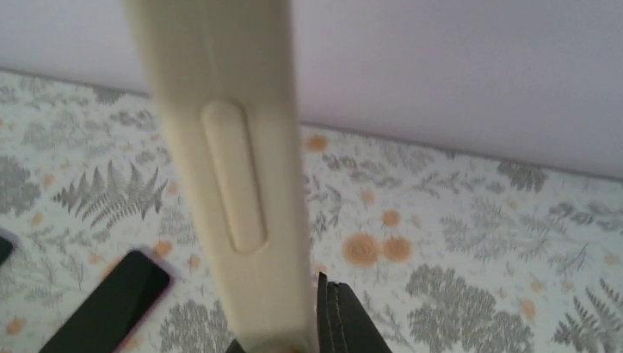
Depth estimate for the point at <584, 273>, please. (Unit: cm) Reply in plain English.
The point at <584, 273> lies at roughly 39.8 cm from the camera.
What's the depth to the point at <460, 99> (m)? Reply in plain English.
The distance from the camera to the point at <460, 99> is 0.415 m.
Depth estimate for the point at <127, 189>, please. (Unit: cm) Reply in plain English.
The camera is separated from the point at <127, 189> by 47.9 cm.
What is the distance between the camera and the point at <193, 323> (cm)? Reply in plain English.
From the viewpoint of this photo, the point at <193, 323> is 38.9 cm away.
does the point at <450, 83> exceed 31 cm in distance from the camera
Yes
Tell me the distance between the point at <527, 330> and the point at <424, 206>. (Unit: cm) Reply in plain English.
The point at <527, 330> and the point at <424, 206> are 16.1 cm apart.
